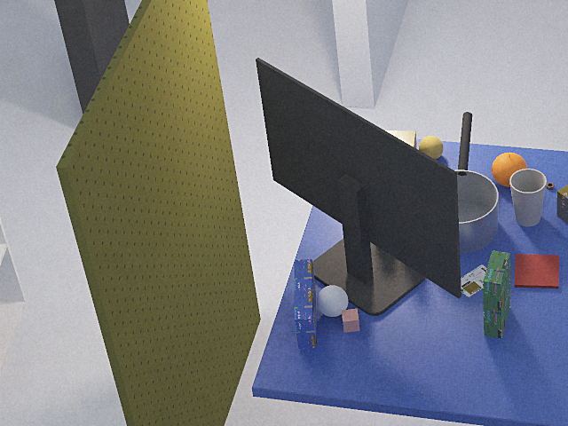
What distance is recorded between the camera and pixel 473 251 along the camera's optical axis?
336.4 cm

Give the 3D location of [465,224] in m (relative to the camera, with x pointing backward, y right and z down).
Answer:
(-3.302, 0.388, 0.026)

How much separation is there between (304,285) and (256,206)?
1.402 meters

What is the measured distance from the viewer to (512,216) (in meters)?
3.433

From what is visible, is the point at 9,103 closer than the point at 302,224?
No

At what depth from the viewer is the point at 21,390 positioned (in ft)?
13.690

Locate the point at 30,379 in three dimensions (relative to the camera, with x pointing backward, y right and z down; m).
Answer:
(-4.197, -0.688, 0.452)

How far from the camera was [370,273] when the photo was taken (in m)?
3.308

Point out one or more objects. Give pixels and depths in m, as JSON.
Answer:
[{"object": "monitor", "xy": [364, 194], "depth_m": 3.154}, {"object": "block", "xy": [351, 320], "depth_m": 3.209}]

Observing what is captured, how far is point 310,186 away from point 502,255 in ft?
1.493

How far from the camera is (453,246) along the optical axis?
9.894 ft

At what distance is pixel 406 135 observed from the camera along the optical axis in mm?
3543

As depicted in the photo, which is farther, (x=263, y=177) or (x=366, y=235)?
(x=263, y=177)

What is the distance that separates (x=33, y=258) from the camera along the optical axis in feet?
14.900

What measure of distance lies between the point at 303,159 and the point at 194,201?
1.331 feet

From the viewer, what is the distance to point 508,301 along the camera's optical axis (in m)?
3.192

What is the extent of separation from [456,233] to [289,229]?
156.5 cm

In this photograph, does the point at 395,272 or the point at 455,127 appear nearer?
the point at 395,272
